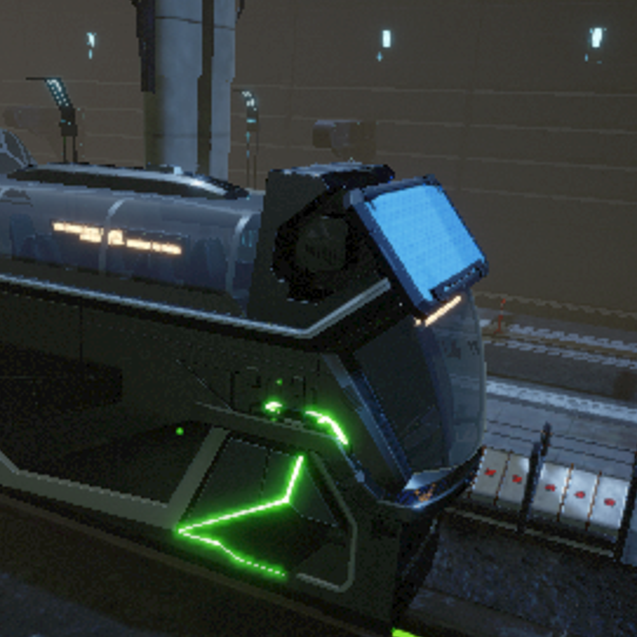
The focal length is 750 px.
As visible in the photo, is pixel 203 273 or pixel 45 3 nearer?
pixel 203 273

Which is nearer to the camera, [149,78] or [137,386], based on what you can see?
[137,386]

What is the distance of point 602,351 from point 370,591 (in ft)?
41.3

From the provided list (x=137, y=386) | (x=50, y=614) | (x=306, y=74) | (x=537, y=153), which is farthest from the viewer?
(x=306, y=74)

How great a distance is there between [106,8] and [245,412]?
2474 cm

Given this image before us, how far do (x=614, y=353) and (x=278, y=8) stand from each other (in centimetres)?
1544

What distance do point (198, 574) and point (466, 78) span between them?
18.3 m

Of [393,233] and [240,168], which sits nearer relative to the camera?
[393,233]

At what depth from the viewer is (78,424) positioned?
8934mm

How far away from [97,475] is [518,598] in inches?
228

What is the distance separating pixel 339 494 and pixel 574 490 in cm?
406

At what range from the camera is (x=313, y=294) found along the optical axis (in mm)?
7753

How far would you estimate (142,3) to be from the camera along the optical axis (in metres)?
12.4

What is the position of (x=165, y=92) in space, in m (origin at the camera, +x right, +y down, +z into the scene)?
(-2.64, -3.74, 12.94)

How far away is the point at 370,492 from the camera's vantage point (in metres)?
7.48

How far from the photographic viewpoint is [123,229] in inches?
326

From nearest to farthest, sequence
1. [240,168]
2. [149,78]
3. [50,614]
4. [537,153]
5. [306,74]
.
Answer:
1. [50,614]
2. [149,78]
3. [537,153]
4. [306,74]
5. [240,168]

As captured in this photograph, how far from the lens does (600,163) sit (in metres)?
22.8

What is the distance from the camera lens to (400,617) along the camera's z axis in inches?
341

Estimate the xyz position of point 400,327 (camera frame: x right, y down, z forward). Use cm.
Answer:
(77, 13, 747)

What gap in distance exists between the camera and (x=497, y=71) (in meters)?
23.5

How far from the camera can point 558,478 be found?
10.6 meters

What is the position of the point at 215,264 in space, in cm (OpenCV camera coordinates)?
(-140, -67, 989)
